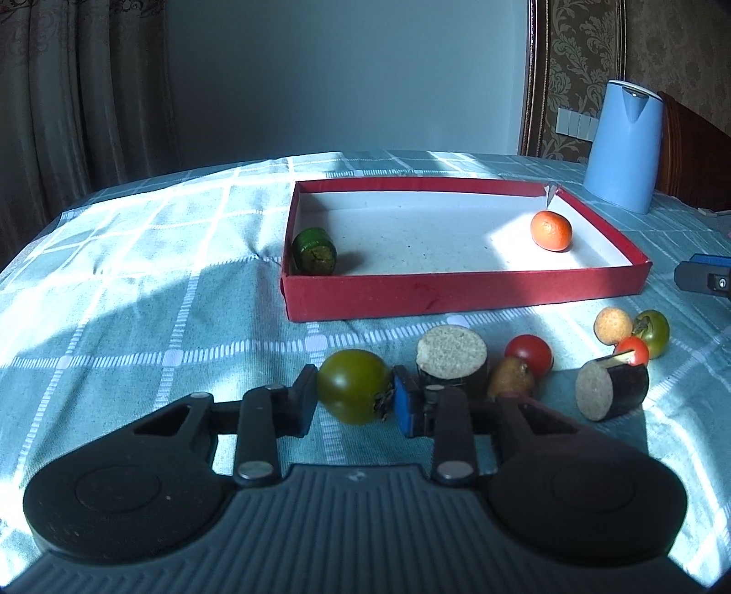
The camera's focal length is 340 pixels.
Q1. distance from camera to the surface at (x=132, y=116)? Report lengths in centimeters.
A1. About 82.1 centimeters.

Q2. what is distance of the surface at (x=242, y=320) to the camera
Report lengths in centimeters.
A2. About 20.6 centimeters.

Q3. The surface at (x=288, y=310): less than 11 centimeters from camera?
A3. Nope.

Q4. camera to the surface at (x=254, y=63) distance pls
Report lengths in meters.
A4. About 0.917 meters.

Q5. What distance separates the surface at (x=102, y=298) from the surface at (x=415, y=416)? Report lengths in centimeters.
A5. About 26.0 centimeters.

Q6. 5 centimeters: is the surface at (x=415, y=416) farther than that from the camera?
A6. Yep.

